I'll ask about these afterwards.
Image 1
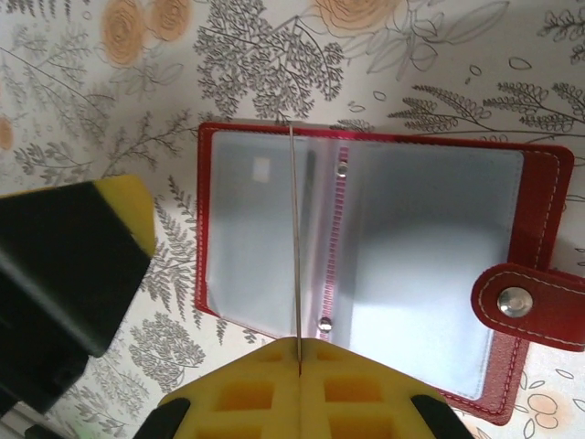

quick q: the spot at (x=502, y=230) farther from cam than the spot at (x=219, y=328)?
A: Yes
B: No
B: No
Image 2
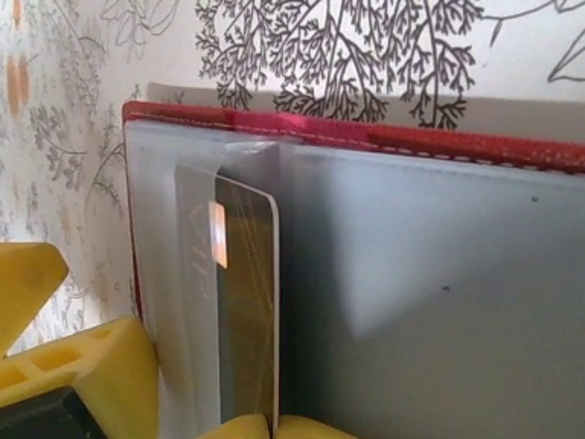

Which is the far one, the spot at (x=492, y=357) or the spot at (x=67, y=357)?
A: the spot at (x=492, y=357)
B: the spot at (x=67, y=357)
B: the spot at (x=67, y=357)
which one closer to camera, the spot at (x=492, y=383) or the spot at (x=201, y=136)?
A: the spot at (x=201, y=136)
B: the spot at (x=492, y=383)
B: the spot at (x=492, y=383)
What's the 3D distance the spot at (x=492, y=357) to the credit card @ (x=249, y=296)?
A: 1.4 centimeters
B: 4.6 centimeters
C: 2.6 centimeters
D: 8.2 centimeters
B: 4.6 centimeters
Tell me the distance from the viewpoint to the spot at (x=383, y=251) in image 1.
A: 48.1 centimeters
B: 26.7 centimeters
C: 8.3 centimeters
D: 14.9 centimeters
D: 14.9 centimeters
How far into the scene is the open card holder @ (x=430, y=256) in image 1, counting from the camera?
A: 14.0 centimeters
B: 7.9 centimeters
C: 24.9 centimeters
A: 14.0 centimeters
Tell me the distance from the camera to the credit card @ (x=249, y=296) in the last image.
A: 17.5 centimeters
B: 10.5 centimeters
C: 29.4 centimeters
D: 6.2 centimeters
B: 10.5 centimeters
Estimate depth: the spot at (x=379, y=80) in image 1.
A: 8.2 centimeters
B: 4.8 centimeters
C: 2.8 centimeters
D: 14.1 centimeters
D: 14.1 centimeters
